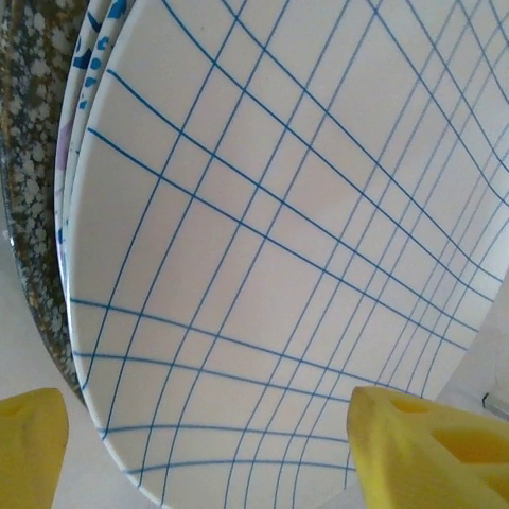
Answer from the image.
Q: In the camera image, which side of the dark speckled plate at (40, 29) is the gripper on: left or right? Answer in JSON.
A: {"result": "right"}
Q: Which lateral direction increases the gripper's distance from the white grid-lined plate at (303, 193)? Answer in JSON.
A: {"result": "left"}
Q: Compared to the dark speckled plate at (40, 29), which way vertically is the white grid-lined plate at (303, 193) in the image, down or up? Answer in JSON.
A: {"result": "down"}
Q: Does the white grid-lined plate at (303, 193) have to move farther from or closer to the camera to get to the dark speckled plate at (40, 29)? Answer in JSON.
A: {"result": "closer"}
